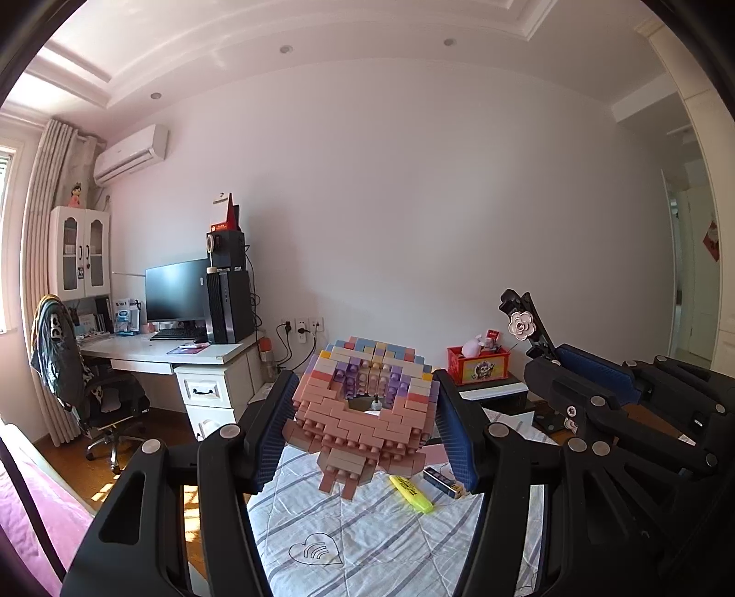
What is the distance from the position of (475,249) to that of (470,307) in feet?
1.152

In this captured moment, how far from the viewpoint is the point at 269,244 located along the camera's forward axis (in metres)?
1.577

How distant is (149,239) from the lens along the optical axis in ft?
5.212

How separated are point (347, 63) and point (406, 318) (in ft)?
5.918

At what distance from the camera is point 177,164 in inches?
60.58

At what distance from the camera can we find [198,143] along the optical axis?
1524 mm

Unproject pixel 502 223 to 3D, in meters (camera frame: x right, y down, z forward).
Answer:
(0.870, -0.491, 1.550)

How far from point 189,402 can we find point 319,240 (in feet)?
3.671

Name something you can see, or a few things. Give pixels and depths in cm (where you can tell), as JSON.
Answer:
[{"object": "dark small box", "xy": [443, 481], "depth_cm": 36.4}, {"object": "office chair", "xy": [87, 390]}, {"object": "yellow highlighter", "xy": [411, 494], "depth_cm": 34.8}, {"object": "white desk", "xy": [174, 353], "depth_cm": 114.2}, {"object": "striped bedsheet", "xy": [368, 542], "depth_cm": 26.8}]

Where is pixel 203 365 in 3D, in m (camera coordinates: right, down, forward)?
(-0.711, 0.283, 1.112)

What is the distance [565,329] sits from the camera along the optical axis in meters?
1.601

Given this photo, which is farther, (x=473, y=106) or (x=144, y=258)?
(x=144, y=258)

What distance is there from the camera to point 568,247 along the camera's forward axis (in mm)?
1551

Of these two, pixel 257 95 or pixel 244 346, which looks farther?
pixel 257 95

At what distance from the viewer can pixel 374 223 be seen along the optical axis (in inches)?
61.50

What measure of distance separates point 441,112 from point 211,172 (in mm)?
1563

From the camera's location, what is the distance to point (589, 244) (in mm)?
1541
